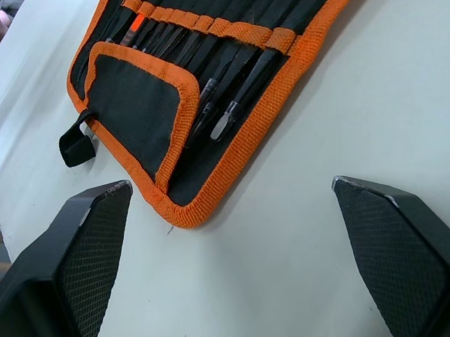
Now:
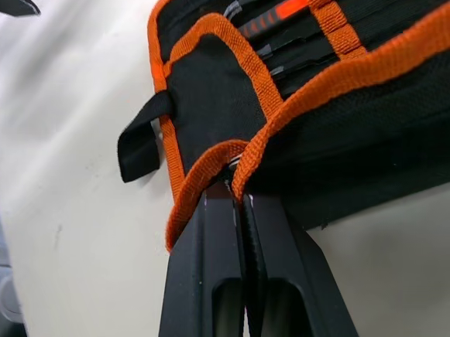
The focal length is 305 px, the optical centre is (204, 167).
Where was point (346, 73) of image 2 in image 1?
moved
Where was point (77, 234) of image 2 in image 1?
hidden
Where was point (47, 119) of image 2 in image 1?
[37, 154]
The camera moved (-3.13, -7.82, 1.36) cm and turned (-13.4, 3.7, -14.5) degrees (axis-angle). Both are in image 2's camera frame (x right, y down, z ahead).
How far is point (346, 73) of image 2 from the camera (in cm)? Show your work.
Match in image 1: it moved, so can't triangulate
Depth ≈ 7.6 cm
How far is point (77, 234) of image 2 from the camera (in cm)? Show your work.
Match in image 1: hidden, so can't triangulate
Depth ≈ 19.3 cm
